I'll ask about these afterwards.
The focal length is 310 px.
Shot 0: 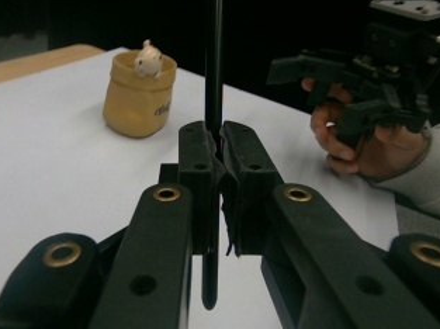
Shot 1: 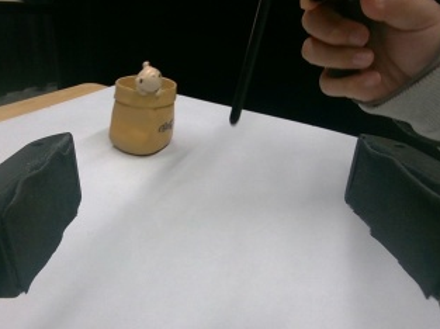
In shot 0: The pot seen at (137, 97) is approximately 0.07 metres in width.
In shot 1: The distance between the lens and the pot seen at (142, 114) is 0.34 metres.
